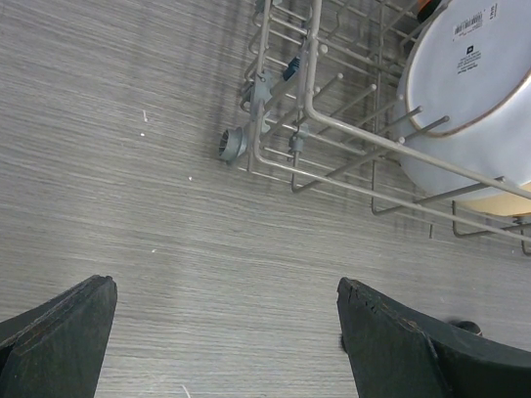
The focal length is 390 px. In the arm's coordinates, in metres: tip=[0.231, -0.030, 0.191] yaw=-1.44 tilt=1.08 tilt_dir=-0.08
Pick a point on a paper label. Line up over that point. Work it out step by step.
Paper label: at (470, 51)
Going straight down, the gripper lands at: (149, 293)
Offset right in the picture ≈ 0.213 m
Offset up in the picture ≈ 0.181 m
Picture right, in the arm's axes = (cos(yaw), sin(yaw)) = (cos(-1.44), sin(-1.44)) = (0.130, -0.991)
Picture up, in the arm's axes = (-sin(yaw), cos(yaw)) = (0.991, 0.130)
Move = offset right × picture right + offset up × picture up = 0.213 × (0.130, -0.991) + 0.181 × (0.991, 0.130) = (0.207, -0.188) m
Goal = tip + move = (0.231, -0.030) + (0.207, -0.188) = (0.438, -0.218) m
Length of the move = √(0.207² + (-0.188)²) = 0.280 m
Lined up before the move (within 0.02 m)? 0.280 ≥ 0.02, so no
